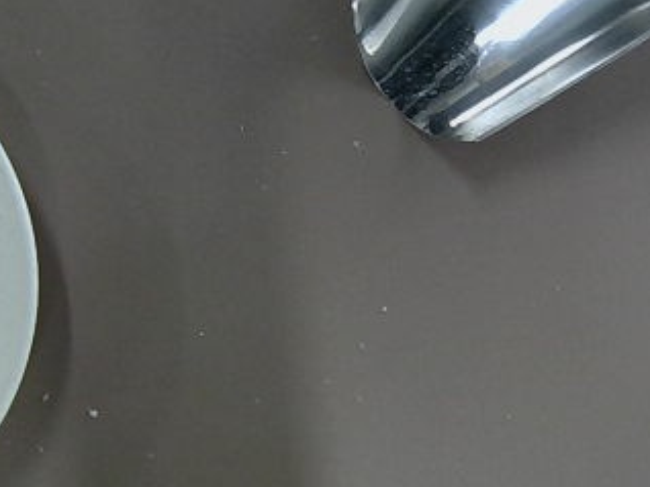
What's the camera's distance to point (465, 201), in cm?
35.3 centimeters

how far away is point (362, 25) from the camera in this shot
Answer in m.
0.344 meters

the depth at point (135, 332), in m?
0.369 meters

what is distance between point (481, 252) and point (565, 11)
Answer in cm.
9.2 centimeters

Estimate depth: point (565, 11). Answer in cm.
32.5 centimeters

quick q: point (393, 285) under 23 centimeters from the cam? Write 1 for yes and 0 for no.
0

